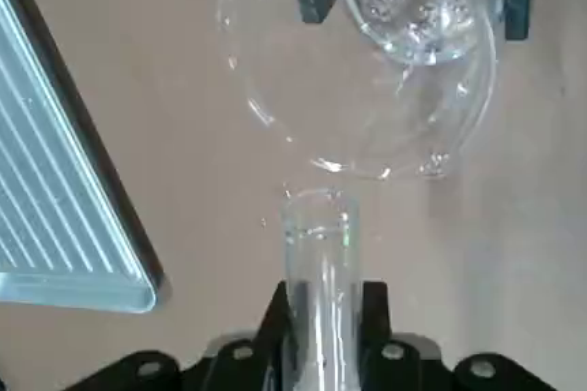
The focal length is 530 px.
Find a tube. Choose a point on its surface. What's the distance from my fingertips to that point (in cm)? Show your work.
Where the fingertips would meet: at (334, 309), depth: about 15.6 cm
Tube: at (319, 218), depth: about 12.3 cm
Forward = object depth - fingertip depth = 12.3 - 15.6 = -3.3 cm
Right of the fingertips: about -0.2 cm
Down from the fingertips: about -3.2 cm
Distance = sqrt(forward^2 + right^2 + down^2) = sqrt((-3.3)^2 + (-0.2)^2 + (-3.2)^2) = 4.6 cm
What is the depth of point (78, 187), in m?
0.345
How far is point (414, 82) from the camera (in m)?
0.202
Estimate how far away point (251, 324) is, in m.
0.373
